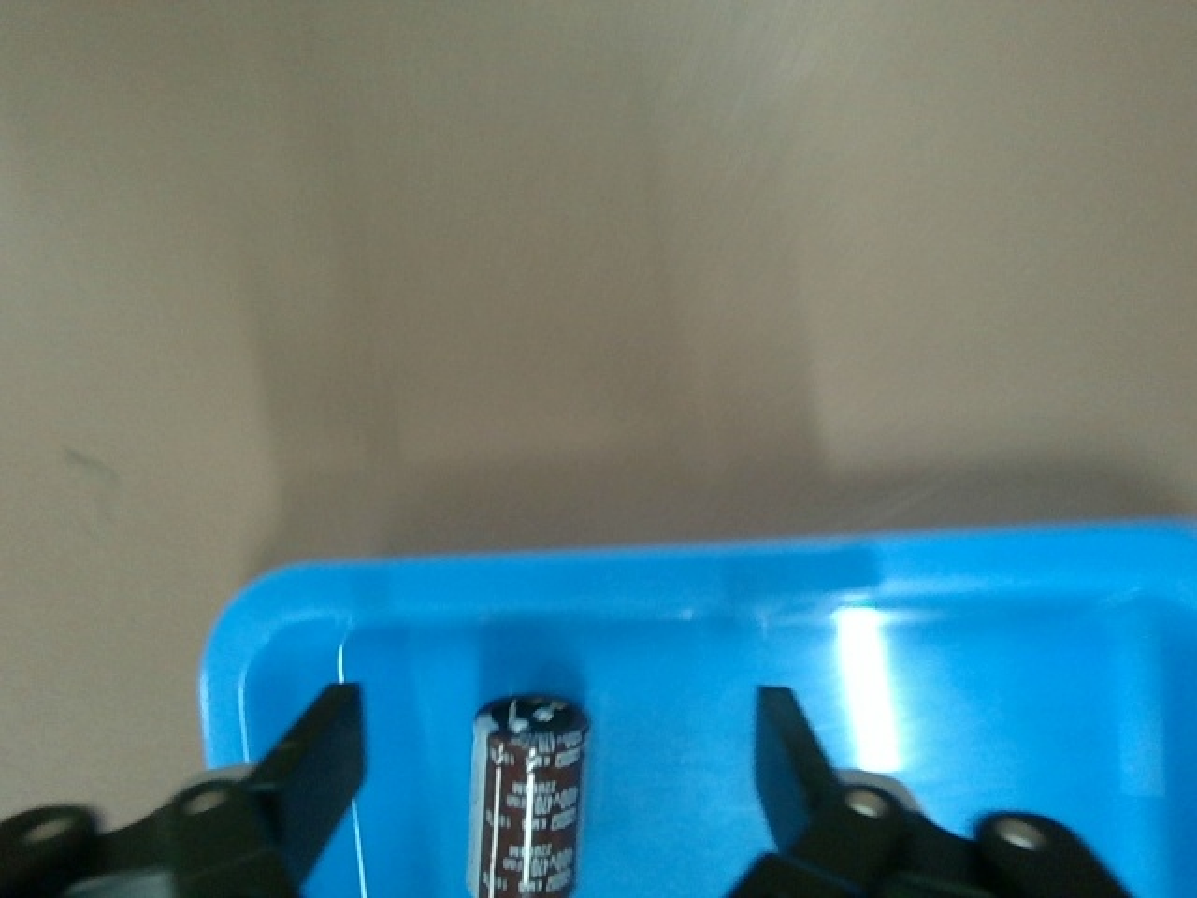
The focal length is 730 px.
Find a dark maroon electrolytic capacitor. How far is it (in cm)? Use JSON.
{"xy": [530, 796], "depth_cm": 18.3}
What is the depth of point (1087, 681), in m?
0.18
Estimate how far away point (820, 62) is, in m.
0.18
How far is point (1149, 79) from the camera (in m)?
0.17
